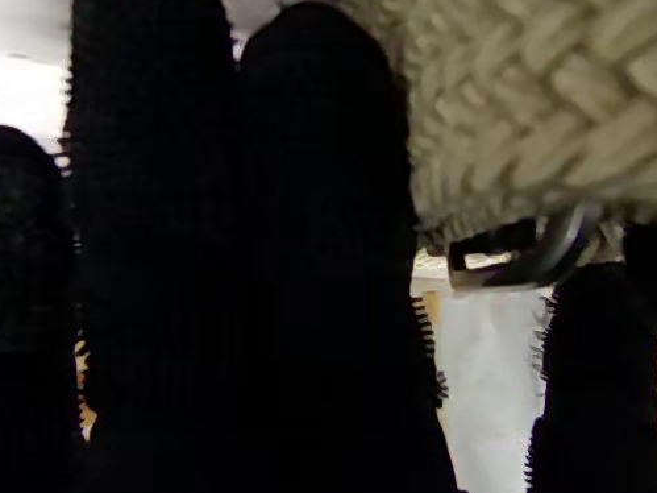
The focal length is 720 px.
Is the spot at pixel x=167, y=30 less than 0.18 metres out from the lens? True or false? true
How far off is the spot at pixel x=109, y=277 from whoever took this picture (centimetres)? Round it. 7 centimetres
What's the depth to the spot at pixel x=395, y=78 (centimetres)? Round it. 8 centimetres
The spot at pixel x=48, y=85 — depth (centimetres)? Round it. 14 centimetres
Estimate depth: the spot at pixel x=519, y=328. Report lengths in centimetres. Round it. 139 centimetres
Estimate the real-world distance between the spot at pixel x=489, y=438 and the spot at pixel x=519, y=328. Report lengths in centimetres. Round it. 22 centimetres
